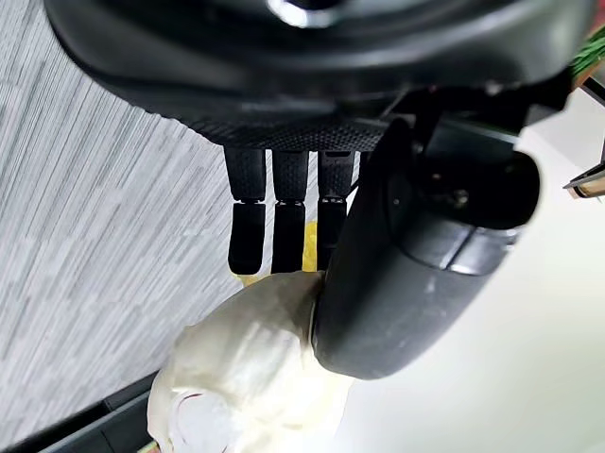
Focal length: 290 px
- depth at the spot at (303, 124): 66 millimetres.
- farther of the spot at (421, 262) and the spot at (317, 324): The spot at (317, 324).
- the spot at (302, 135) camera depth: 79 millimetres.
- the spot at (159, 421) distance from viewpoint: 102 millimetres.
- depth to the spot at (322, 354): 91 millimetres.
